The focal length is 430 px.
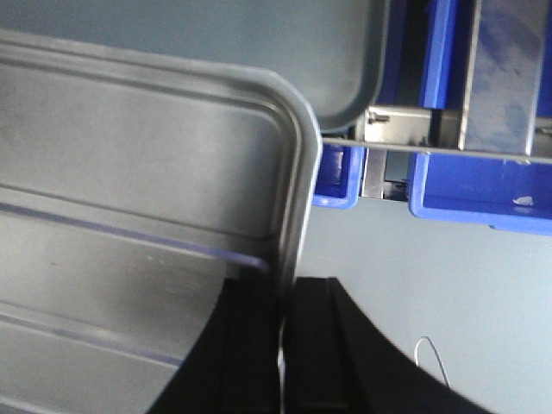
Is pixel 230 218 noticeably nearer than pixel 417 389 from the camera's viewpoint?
No

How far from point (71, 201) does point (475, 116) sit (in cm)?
22.6

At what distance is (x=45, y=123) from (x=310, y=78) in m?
0.17

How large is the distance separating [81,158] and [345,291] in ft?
0.31

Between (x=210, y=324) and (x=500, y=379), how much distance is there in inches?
45.68

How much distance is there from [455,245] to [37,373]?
99.7 centimetres

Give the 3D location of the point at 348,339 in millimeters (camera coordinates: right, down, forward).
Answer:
(14, 29, 83)

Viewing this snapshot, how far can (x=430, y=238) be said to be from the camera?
102.5 centimetres

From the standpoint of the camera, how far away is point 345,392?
0.08 meters

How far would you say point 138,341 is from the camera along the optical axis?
147 mm

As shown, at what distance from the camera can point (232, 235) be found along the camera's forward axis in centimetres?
13.0

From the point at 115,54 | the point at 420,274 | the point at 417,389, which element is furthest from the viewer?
the point at 420,274

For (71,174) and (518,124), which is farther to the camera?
(518,124)

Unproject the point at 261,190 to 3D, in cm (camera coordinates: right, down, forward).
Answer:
(-0.4, -0.1, 12.7)

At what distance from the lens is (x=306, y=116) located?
11.5 cm

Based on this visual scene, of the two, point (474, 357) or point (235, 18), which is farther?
point (474, 357)

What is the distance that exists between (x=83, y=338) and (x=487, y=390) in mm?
1157

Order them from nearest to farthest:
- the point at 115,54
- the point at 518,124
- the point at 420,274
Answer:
1. the point at 115,54
2. the point at 518,124
3. the point at 420,274

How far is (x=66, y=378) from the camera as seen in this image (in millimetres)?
159

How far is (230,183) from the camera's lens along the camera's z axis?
0.13 m

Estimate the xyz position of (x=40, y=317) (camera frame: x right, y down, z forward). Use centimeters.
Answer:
(-8.5, 4.6, 15.4)

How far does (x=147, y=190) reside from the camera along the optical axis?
0.443 ft

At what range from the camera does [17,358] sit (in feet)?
0.53
